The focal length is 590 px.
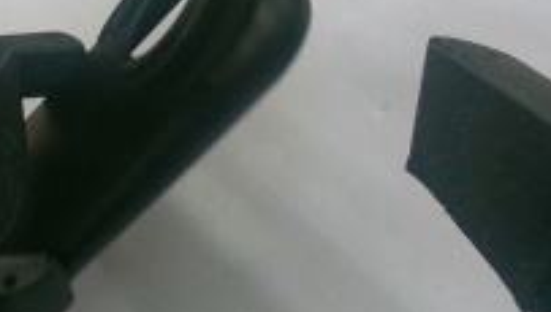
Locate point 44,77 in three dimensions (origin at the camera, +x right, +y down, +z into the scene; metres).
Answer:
(-0.077, -0.026, 0.188)

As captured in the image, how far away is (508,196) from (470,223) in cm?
1.1

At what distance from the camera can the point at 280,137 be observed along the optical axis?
248mm

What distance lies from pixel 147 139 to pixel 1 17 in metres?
0.268

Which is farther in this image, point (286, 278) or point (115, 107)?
point (286, 278)

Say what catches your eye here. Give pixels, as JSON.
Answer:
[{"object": "case", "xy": [202, 77]}]

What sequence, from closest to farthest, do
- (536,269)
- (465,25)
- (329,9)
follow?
(536,269), (465,25), (329,9)

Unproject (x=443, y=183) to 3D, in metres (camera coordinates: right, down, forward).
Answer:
(0.027, 0.004, 0.104)

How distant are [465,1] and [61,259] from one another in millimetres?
184

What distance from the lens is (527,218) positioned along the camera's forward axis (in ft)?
0.282

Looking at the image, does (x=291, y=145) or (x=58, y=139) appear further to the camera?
(x=291, y=145)

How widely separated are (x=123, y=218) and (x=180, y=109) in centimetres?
3.1

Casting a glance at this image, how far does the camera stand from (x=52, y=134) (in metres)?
0.177

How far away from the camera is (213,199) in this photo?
24.7cm

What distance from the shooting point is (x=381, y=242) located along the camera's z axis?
0.721ft

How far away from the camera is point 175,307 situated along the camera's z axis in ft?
0.771

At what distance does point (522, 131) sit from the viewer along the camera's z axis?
86 millimetres

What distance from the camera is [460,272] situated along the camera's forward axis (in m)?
0.209
